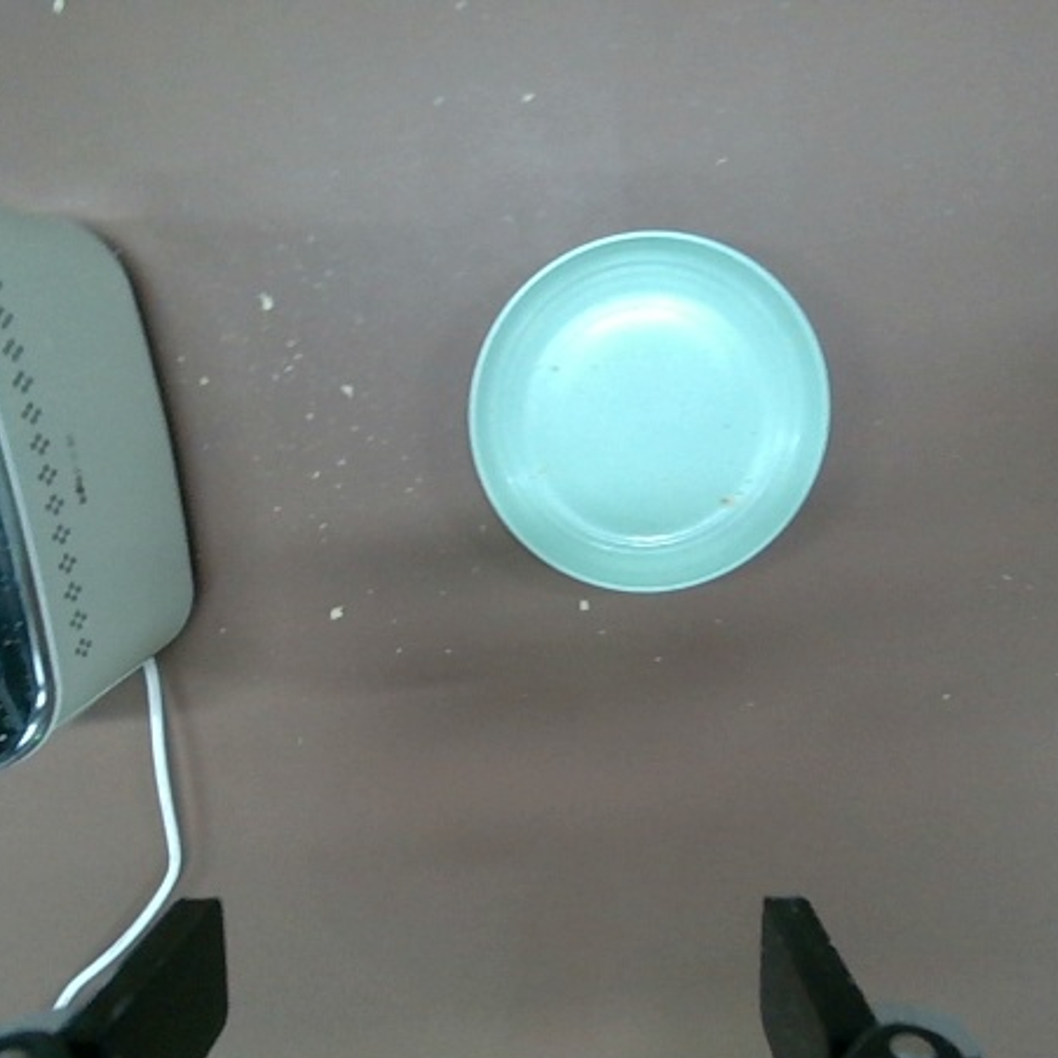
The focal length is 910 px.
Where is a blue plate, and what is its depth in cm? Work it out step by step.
Location: (648, 409)
Edge pixels: (470, 411), (829, 411)
Apparent size = 829 - 470 = 359 px
Actual size ≈ 19.9 cm
Distance from the camera = focal length × actual size / apparent size = 910 × 19.9 / 359 = 50.4 cm
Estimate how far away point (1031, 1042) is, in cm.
64.0
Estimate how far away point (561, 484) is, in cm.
53.2
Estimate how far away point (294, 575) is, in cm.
55.2
